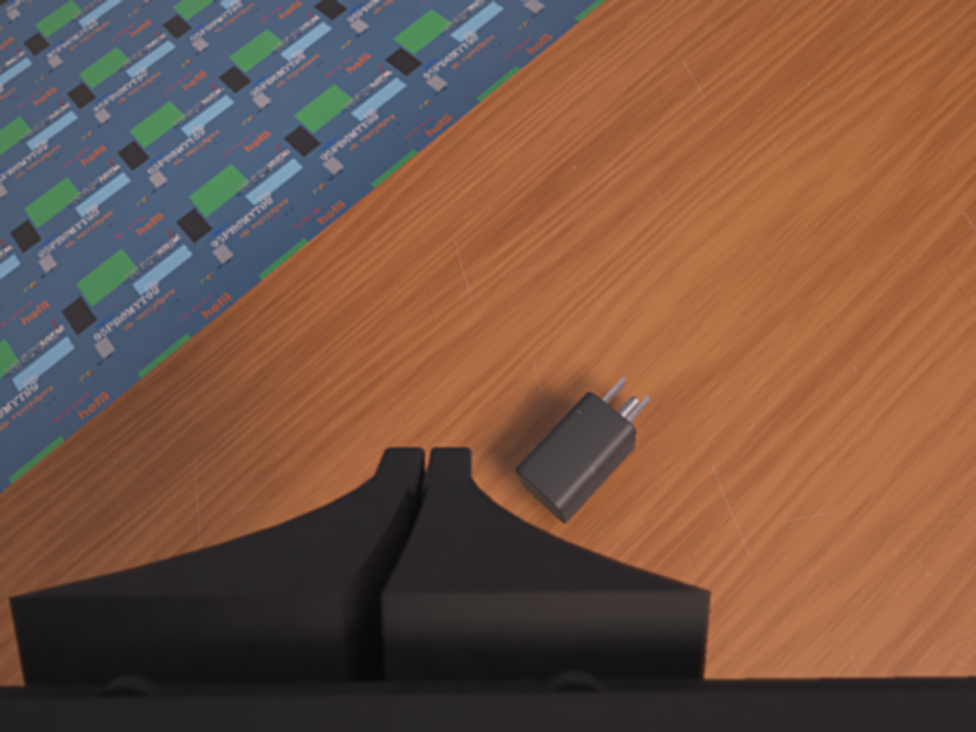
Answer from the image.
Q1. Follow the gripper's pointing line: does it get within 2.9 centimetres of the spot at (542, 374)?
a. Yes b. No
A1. b.

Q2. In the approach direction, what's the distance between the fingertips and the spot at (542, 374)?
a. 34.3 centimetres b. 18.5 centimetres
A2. b.

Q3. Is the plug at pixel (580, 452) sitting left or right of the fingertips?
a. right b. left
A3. a.

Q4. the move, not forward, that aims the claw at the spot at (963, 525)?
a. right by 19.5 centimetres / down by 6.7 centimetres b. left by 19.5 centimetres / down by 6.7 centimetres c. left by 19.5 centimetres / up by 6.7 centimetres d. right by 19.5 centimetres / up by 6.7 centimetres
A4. a.

